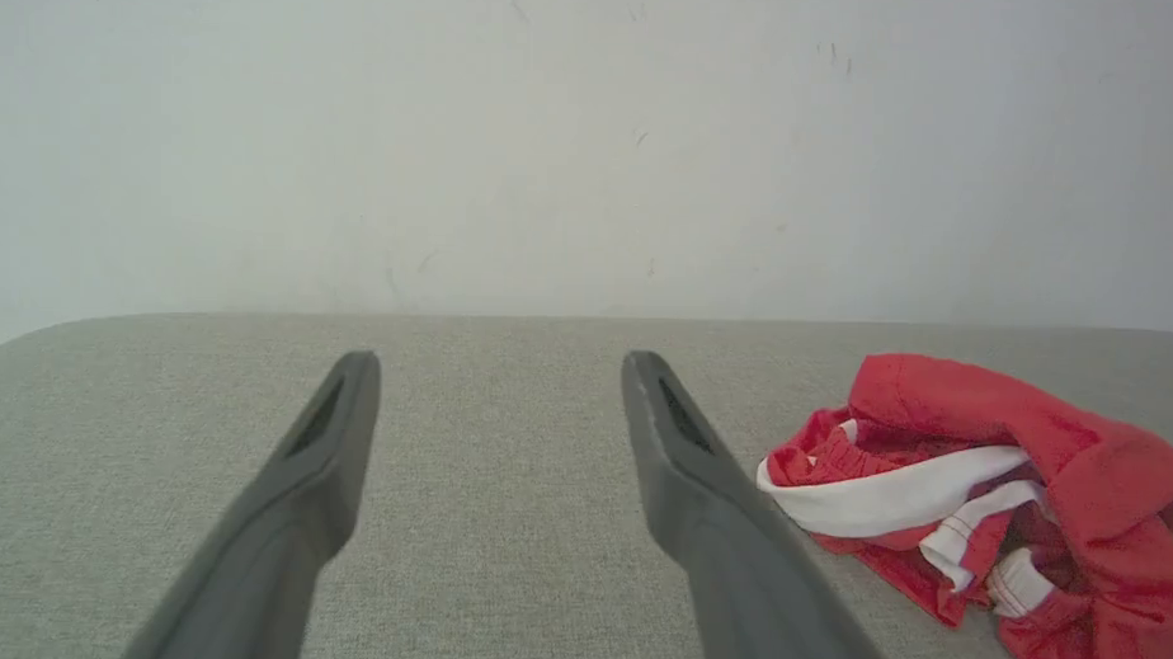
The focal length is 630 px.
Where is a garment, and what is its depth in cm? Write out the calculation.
Pixel: (1003, 498)
Edges: (935, 615), (1069, 405)
Size in pixels = √((1069 − 935)² + (615 − 405)²) = 249 px
Physical size ≈ 9.7 cm
Depth = focal length × physical size / size in pixels = 630 × 9.7 / 249 = 24.5 cm
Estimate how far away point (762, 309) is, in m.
0.67
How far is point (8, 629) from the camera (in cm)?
23.5
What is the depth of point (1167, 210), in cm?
64.2
